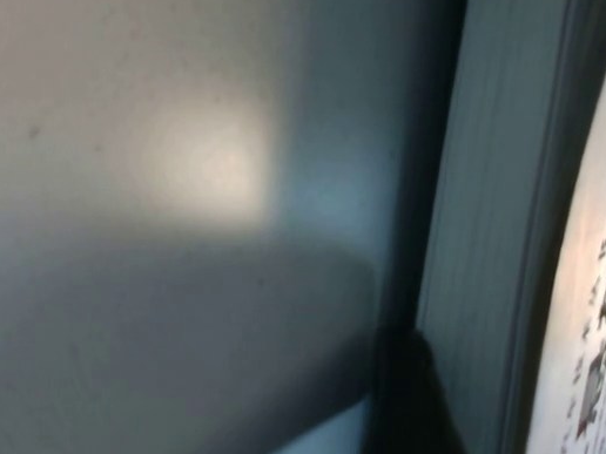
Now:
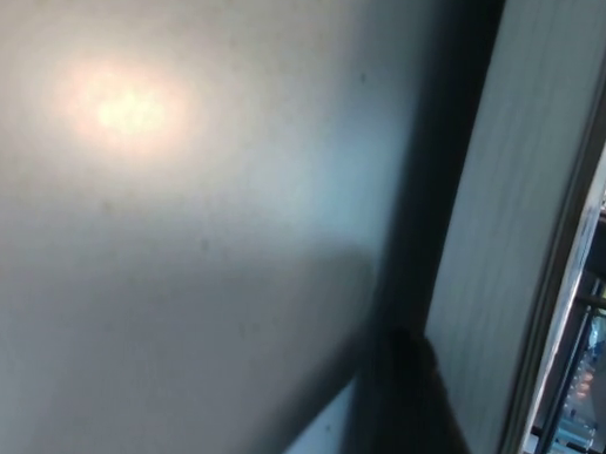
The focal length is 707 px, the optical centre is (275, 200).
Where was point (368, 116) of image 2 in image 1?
[382, 183]
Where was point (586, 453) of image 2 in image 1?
out of view
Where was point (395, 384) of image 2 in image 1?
on the gripper
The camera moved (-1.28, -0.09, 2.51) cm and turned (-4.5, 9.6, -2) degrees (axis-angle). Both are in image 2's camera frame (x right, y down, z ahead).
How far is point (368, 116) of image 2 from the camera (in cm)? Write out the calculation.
Match in image 1: (382, 183)
Lens distortion: small
Corrected for the turn = (382, 183) rotated by (4.5, -9.6, 2) degrees = (264, 129)
Disparity in x = 264 - 368 = -104 px
Pixels from centre = 264 - 275 = -11 px
Depth = (focal length · move right - pixels from centre · move ahead) / disparity = (707 · (-1.28) - (-11) · 2.51) / (-104) = (-904.96 - (-27.61)) / (-104) = -877.35 / (-104) = 8.4 cm
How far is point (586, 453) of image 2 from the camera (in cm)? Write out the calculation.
Match in image 1: out of view, so can't triangulate
Depth ≈ 58.5 cm
